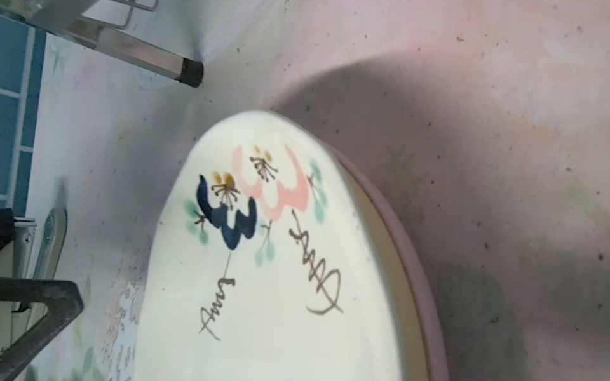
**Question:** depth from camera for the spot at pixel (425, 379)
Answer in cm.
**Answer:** 9.7 centimetres

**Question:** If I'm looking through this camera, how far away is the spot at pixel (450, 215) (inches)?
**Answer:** 5.9 inches

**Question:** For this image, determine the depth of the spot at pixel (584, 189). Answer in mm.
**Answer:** 112 millimetres

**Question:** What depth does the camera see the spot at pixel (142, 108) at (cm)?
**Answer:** 39.3 centimetres

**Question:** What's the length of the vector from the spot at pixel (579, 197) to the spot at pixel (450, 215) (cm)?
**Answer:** 4.7 centimetres

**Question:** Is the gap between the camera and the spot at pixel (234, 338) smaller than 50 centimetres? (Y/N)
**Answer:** Y

